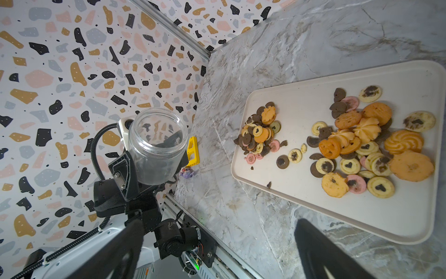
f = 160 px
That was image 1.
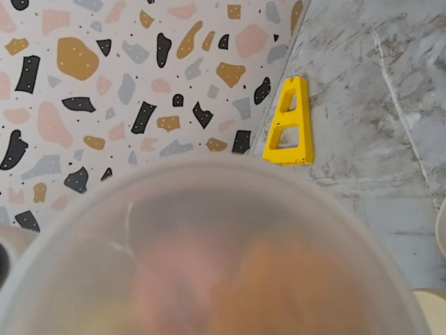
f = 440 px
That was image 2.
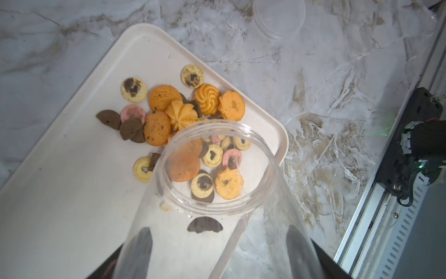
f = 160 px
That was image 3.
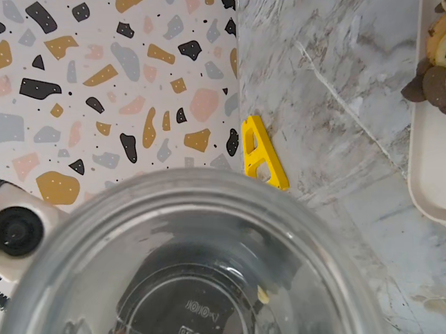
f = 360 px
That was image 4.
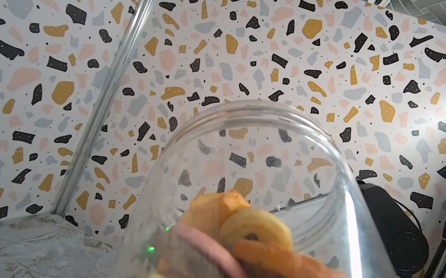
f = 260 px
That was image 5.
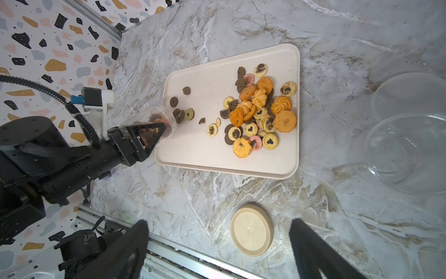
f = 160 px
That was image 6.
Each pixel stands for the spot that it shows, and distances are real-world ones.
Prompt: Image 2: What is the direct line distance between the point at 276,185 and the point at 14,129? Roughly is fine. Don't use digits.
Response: Six hundred twenty-eight millimetres.

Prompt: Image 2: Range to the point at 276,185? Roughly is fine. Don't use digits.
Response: Ninety-four millimetres.

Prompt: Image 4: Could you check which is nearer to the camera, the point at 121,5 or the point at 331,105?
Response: The point at 331,105.

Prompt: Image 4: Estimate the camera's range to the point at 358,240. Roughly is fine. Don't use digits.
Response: Four hundred fourteen millimetres.

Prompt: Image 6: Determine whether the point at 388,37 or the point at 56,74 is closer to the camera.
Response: The point at 388,37.

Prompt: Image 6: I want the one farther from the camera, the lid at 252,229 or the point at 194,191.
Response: The point at 194,191.

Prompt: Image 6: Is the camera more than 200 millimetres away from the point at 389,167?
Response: Yes.

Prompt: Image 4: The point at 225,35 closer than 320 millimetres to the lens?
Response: No.

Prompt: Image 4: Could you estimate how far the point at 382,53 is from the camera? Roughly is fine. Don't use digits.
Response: Three hundred eighty-two millimetres.

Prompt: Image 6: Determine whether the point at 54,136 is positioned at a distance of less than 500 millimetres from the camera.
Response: Yes.

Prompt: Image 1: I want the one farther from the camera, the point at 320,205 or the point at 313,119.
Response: The point at 313,119.

